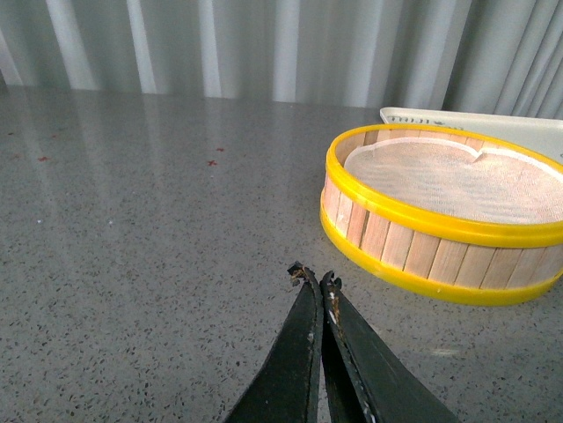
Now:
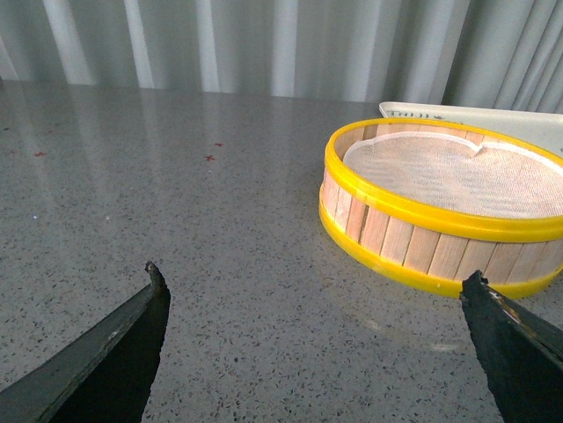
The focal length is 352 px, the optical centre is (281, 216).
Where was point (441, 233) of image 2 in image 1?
[441, 239]
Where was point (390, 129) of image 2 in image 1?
[390, 134]
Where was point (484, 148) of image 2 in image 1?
[484, 154]
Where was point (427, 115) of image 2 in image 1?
[427, 120]
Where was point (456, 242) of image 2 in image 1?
[456, 248]
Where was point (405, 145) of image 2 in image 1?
[406, 151]
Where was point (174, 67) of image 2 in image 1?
[177, 72]
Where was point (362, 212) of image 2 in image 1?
[363, 217]
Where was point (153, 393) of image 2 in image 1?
[156, 396]
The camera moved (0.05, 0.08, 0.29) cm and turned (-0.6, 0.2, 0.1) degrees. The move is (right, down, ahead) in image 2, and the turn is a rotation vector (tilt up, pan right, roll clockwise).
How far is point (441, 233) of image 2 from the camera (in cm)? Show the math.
Same point in image 1: (441, 239)
Lens distortion: small
Without the rotation = (441, 239) rotated by (0.6, -0.2, -0.1) degrees = (439, 235)
Disparity in x = 439 - 441 = -2 px, too small to triangulate
Estimated depth: about 23.4 cm
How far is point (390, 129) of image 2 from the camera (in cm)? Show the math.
Same point in image 1: (390, 134)
Lens distortion: small
Without the rotation = (390, 134) rotated by (0.6, -0.2, -0.1) degrees = (389, 130)
Disparity in x = 389 - 390 = -1 px, too small to triangulate
Estimated depth: about 39.9 cm
